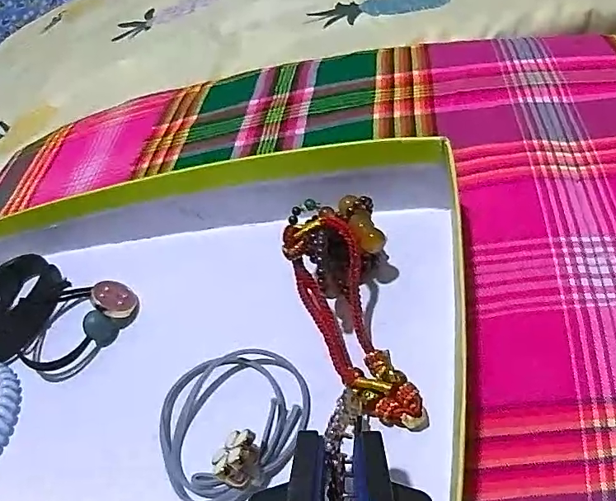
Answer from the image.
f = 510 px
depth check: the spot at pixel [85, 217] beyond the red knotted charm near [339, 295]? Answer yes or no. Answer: yes
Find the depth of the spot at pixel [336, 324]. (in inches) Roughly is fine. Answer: About 6 in from the camera.
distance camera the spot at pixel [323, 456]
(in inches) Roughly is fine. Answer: Looks like 4 in.
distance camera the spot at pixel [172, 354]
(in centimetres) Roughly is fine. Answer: Roughly 19 cm.
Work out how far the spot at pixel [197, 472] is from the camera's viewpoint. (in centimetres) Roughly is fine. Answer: I'd estimate 15 cm.
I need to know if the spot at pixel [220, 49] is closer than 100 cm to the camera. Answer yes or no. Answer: yes
